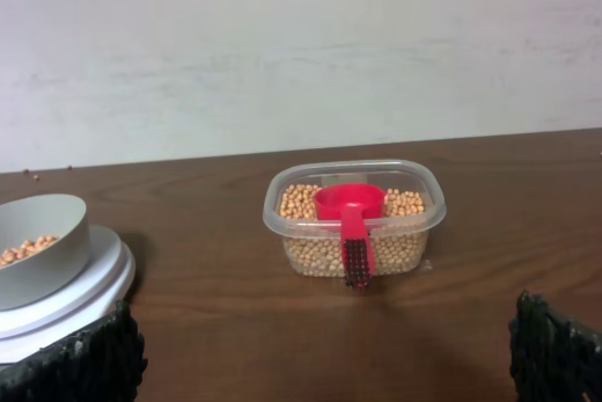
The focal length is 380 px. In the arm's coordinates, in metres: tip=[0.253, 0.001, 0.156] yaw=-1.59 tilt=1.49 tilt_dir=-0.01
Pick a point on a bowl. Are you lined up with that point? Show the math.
Bowl: at (37, 216)
Going straight down, the gripper lands: below the image
Offset right in the image ≈ -0.278 m
Offset up in the image ≈ 0.237 m
Image right, in the arm's axes = (cos(yaw), sin(yaw)) = (cos(-1.59), sin(-1.59)) = (-0.019, -1.000)
Image up, in the arm's axes = (-sin(yaw), cos(yaw)) = (1.000, -0.019)
Move = offset right × image right + offset up × image up = -0.278 × (-0.019, -1.000) + 0.237 × (1.000, -0.019) = (0.242, 0.273) m
Goal = tip + move = (0.253, 0.001) + (0.242, 0.273) = (0.495, 0.274) m
Length of the move = √(0.242² + 0.273²) = 0.365 m
Lined up (within 0.02 m)? 0.365 ≥ 0.02, so no
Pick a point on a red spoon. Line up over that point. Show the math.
Red spoon: at (349, 203)
Going straight down, the gripper lands: below the image
Offset right in the image ≈ 0.018 m
Offset up in the image ≈ 0.242 m
Image right, in the arm's axes = (cos(yaw), sin(yaw)) = (cos(-1.59), sin(-1.59)) = (-0.019, -1.000)
Image up, in the arm's axes = (-sin(yaw), cos(yaw)) = (1.000, -0.019)
Move = offset right × image right + offset up × image up = 0.018 × (-0.019, -1.000) + 0.242 × (1.000, -0.019) = (0.242, -0.023) m
Goal = tip + move = (0.253, 0.001) + (0.242, -0.023) = (0.495, -0.022) m
Length of the move = √(0.242² + (-0.023)²) = 0.243 m
Lined up to begin with (within 0.02 m)? 0.243 ≥ 0.02, so no
